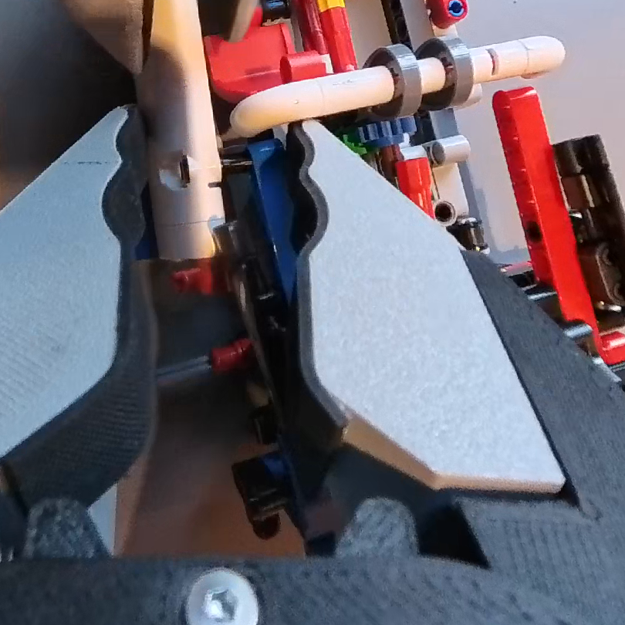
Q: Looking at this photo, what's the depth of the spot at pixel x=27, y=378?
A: 7 centimetres
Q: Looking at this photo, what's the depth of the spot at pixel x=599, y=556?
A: 7 centimetres
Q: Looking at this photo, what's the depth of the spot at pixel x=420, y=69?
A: 13 centimetres
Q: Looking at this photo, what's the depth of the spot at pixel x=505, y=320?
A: 9 centimetres
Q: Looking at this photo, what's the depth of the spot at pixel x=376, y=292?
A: 9 centimetres
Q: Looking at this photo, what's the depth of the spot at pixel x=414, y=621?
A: 6 centimetres
